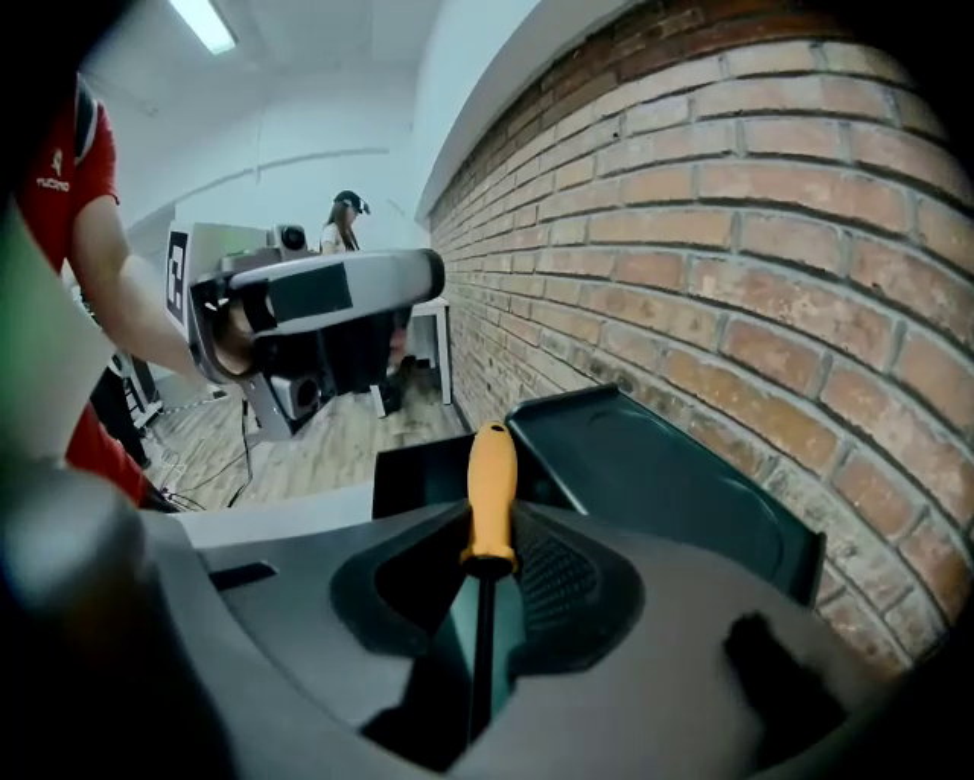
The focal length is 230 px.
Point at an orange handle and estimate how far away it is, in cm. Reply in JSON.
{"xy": [492, 473], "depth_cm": 11.6}
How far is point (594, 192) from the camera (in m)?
0.306
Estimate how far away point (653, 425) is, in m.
0.190
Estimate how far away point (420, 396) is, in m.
1.813
